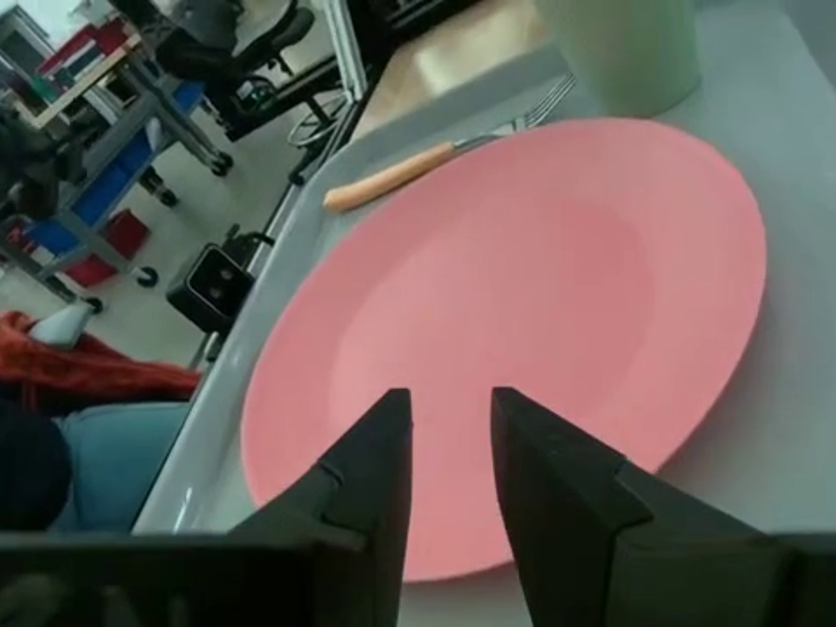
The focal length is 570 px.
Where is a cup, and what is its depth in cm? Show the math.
Location: (626, 40)
Endpoints: (565, 58), (695, 58)
Span in the image = 695 - 565 = 130 px
Physical span ≈ 6.6 cm
Distance = focal length · physical span / span in the image = 570 · 6.6 / 130 = 28.9 cm
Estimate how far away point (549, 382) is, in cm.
21.9
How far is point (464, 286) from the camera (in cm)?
28.6
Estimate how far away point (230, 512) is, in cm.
27.3
